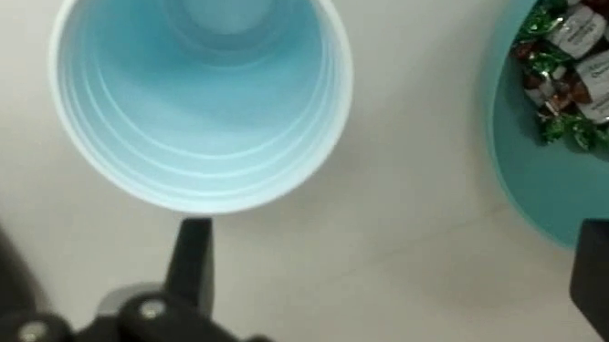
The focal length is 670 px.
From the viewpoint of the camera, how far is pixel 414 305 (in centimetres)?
41.8

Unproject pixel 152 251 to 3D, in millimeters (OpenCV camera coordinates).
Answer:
(-90, 47, 391)

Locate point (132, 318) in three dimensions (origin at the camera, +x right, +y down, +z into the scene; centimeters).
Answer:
(-2.9, 2.5, 11.0)

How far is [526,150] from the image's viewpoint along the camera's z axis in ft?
1.105

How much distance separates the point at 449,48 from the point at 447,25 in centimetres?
1.2

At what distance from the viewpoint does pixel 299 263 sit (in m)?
0.397

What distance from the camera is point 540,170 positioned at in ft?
1.100

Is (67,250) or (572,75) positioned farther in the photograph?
(67,250)

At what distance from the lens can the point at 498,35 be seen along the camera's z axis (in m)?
0.281

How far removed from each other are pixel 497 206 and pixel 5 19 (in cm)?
27.7

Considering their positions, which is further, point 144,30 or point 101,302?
point 101,302

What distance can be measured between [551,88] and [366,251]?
0.137 m

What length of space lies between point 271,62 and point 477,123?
0.116 m

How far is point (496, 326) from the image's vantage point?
1.410ft

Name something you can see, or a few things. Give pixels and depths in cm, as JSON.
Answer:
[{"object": "cup", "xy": [203, 84], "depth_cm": 30.7}]

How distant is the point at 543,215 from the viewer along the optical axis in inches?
12.41

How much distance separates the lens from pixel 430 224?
38.6cm

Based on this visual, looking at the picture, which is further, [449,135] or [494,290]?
[494,290]
